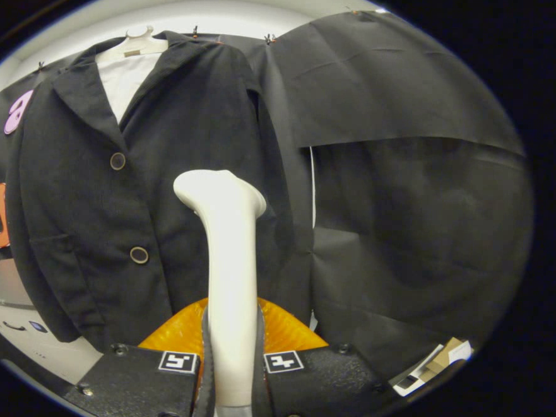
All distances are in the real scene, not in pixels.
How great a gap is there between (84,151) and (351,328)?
1215 mm

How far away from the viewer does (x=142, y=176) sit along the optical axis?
18.2 centimetres

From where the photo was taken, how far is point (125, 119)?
6.43 inches

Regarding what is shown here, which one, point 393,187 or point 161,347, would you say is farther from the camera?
point 393,187

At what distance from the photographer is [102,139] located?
148 millimetres

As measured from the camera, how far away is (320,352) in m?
0.066

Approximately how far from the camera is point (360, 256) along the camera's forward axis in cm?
78.6

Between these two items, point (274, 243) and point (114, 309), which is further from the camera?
point (274, 243)

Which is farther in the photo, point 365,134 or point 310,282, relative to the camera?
point 310,282

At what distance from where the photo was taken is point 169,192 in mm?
198

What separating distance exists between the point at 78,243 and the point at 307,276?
94.8 centimetres

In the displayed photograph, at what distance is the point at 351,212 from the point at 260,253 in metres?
0.605

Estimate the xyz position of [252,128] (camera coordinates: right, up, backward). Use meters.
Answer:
(-0.031, 0.129, -0.263)

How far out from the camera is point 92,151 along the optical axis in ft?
0.483

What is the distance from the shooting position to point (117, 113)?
0.532ft

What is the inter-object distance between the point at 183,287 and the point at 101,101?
0.977 ft

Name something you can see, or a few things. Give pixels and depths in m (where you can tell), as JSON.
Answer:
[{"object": "black jacket", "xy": [129, 196], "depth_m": 0.173}, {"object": "garment steamer", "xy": [229, 259], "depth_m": 0.121}, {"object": "white hanger", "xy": [140, 41]}, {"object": "small box", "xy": [435, 363]}]

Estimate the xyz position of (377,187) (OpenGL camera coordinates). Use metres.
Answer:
(0.350, 0.087, -0.644)
